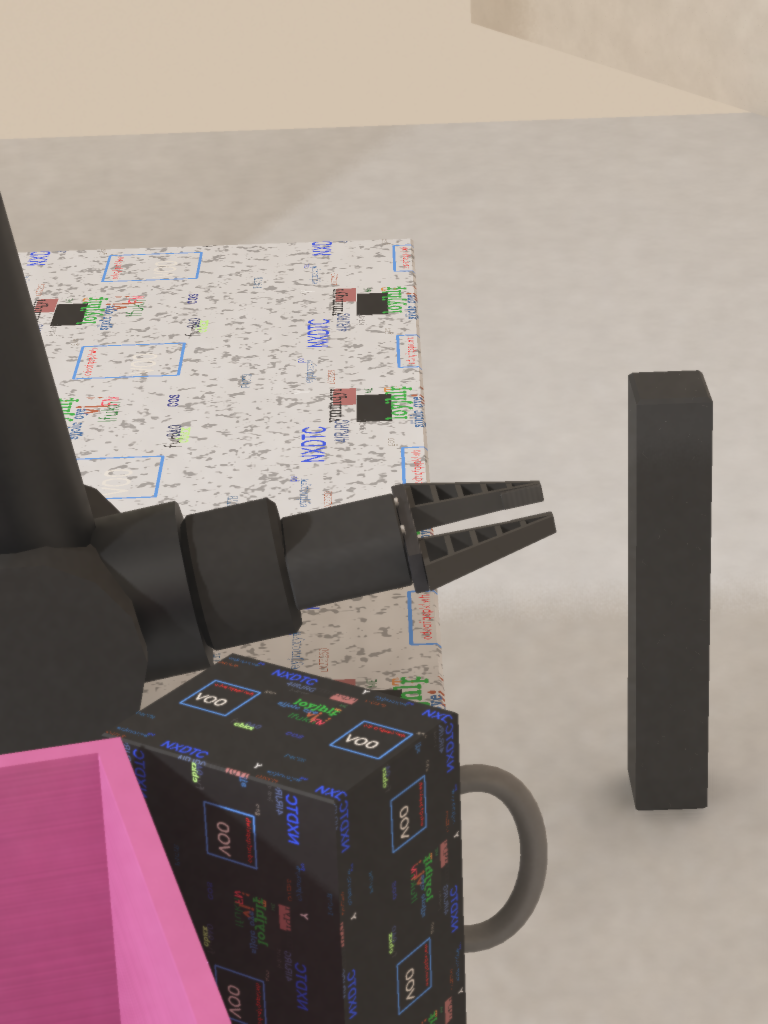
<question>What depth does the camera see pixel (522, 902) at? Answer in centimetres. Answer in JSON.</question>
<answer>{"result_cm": 94.2}</answer>
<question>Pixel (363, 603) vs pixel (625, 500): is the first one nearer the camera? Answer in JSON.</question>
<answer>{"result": true}</answer>
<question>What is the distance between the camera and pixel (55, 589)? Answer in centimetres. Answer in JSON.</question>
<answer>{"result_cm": 105.8}</answer>
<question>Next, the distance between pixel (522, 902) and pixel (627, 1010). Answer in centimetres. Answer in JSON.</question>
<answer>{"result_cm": 136.0}</answer>
